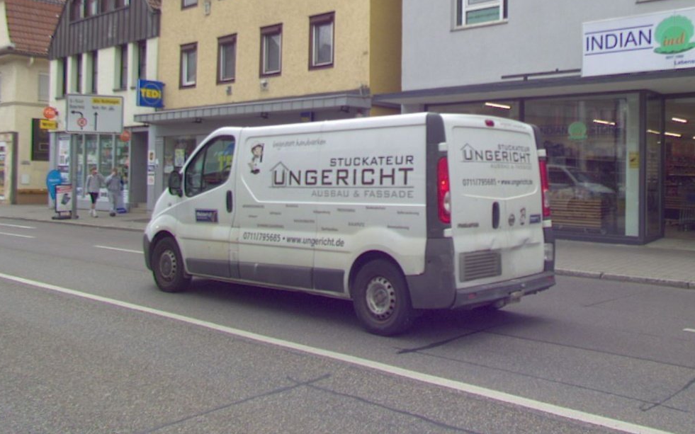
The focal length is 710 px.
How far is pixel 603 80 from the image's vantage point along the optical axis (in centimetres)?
1238

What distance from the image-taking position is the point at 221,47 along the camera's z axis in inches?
901

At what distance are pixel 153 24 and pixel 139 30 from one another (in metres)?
0.82

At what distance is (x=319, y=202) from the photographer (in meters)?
6.74

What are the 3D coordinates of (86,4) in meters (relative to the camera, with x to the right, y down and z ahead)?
(-10.61, -8.45, 29.20)

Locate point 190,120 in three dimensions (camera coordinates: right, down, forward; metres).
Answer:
(-5.05, -3.06, 23.15)

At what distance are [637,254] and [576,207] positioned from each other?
4.20 feet

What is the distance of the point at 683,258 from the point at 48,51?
2843 centimetres

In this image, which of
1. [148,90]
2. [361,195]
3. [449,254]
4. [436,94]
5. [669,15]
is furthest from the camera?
[148,90]

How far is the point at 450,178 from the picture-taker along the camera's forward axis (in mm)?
5657

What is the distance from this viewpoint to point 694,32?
11323 mm

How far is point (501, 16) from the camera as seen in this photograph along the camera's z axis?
1528 cm

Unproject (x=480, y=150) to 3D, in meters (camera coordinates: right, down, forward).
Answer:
(1.05, -0.50, 5.45)

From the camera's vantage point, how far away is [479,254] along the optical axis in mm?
5437

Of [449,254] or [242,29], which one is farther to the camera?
[242,29]

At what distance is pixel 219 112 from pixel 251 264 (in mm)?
14536

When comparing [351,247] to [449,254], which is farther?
[351,247]

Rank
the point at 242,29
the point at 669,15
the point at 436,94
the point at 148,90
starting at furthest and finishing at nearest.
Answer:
1. the point at 148,90
2. the point at 242,29
3. the point at 436,94
4. the point at 669,15

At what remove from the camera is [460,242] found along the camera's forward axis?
5.58m

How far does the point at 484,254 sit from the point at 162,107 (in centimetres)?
2154

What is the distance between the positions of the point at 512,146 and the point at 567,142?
21.1 inches

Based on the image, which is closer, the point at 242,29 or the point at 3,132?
the point at 242,29

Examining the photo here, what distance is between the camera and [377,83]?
1828 cm
